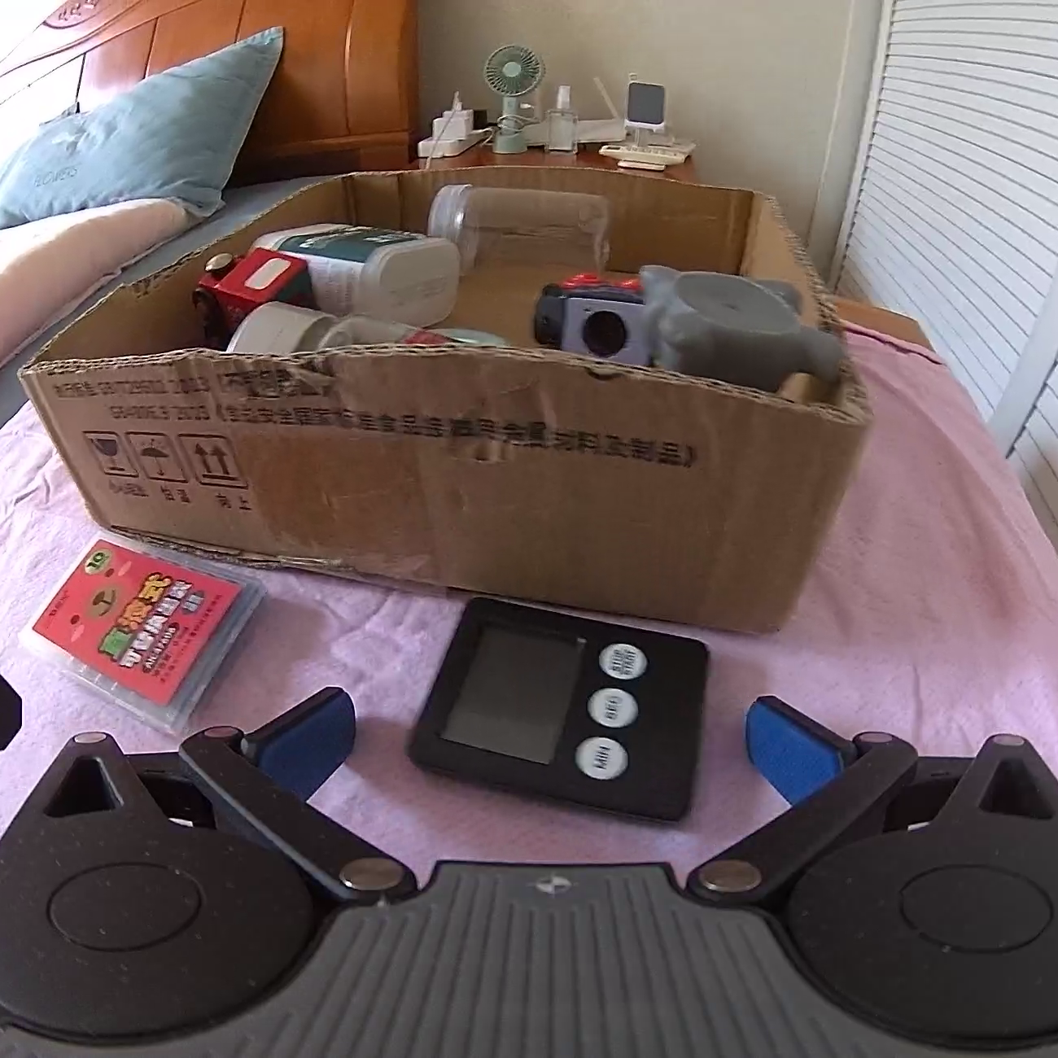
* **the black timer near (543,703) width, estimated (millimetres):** 68
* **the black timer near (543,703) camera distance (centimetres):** 14.7
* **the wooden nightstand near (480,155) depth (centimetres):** 85.3
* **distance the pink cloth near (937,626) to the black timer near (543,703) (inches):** 5.2
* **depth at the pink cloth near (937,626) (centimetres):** 17.3
